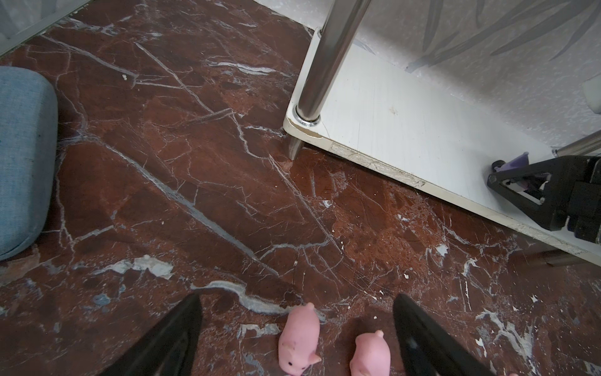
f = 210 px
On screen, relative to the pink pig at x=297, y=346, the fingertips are higher.
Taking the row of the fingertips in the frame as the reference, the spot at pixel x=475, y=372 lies below it.
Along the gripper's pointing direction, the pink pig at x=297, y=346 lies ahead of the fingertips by 0.034 m.
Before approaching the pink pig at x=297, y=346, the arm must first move 0.000 m to the left and 0.090 m down.
